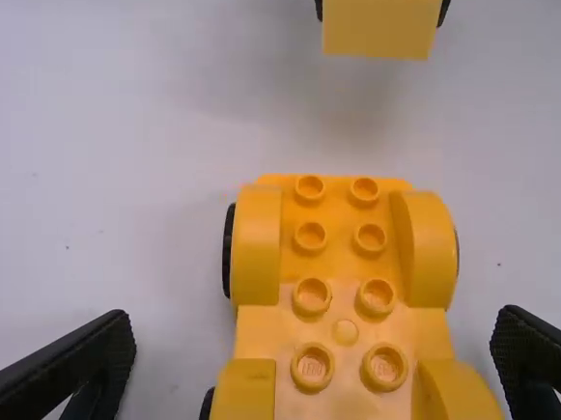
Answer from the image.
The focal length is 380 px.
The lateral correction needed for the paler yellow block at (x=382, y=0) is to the right.
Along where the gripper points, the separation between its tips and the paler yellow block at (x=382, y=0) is 4.5 cm.
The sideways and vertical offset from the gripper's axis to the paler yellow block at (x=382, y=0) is 1.9 cm to the right and 7.5 cm up.
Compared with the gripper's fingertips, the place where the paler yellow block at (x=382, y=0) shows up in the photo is higher.
